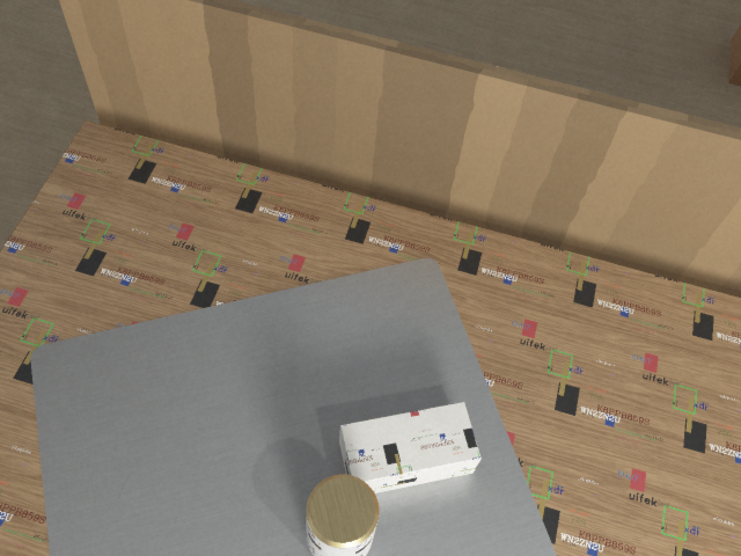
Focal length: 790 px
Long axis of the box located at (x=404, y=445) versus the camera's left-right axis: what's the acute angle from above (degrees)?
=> Around 13°
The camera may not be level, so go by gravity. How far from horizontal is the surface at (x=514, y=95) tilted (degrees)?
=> Around 90°
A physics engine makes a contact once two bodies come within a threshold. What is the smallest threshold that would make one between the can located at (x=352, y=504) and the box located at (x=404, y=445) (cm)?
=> Around 0.6 centimetres
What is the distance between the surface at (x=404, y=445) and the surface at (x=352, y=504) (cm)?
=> Around 11.5 centimetres
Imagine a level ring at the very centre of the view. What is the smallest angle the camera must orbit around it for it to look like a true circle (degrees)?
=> Around 31°
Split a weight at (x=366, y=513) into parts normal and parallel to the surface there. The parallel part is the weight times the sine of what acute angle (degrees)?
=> Around 0°
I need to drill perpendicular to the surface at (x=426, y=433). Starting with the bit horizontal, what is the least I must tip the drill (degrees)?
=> Around 90°
